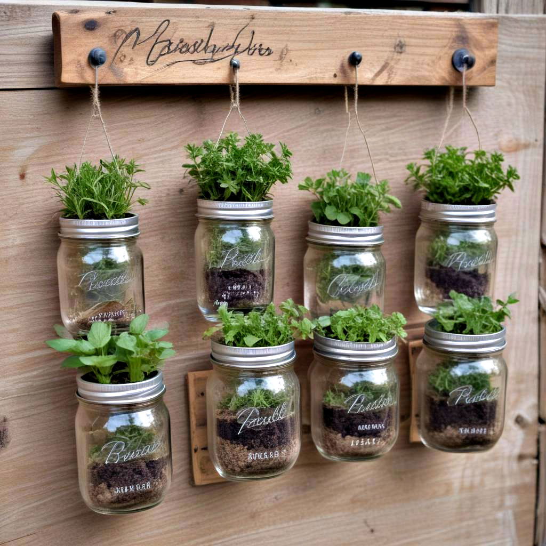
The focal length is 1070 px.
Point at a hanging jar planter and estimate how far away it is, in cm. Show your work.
Pixel: (121, 416)
Edges: (108, 322), (128, 513)
Size in the image = √((128 − 108)² + (513 − 322)²) = 192 px
Real size ≈ 17.1 cm
Depth = focal length × real size ÷ size in the image = 1070 × 17.1 ÷ 192 = 95.3 cm
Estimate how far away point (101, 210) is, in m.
0.963
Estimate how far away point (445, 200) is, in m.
1.097
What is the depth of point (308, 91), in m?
1.079
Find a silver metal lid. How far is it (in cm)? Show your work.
Pixel: (120, 390)
Edges: (77, 392), (164, 389)
Size in the image = √((164 − 77)² + (392 − 389)²) = 87 px
Real size ≈ 7.8 cm
Depth = focal length × real size ÷ size in the image = 1070 × 7.8 ÷ 87 = 95.9 cm
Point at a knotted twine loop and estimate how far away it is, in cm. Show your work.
Pixel: (357, 123)
Edges: (355, 65), (376, 182)
Size in the image = √((376 − 355)² + (182 − 65)²) = 119 px
Real size ≈ 11.9 cm
Depth = focal length × real size ÷ size in the image = 1070 × 11.9 ÷ 119 = 107.0 cm
